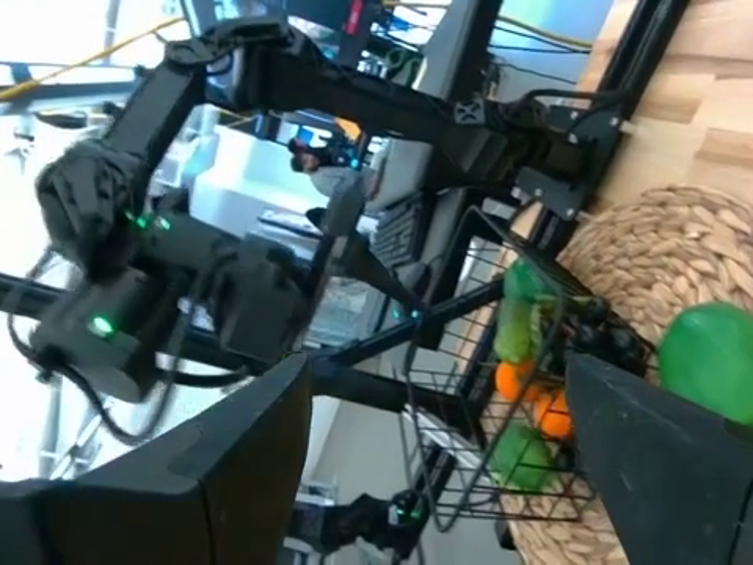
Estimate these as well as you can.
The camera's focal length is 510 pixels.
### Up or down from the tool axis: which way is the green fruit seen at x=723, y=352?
down

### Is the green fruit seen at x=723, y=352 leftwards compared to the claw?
no

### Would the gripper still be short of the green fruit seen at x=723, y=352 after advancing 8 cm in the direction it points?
yes

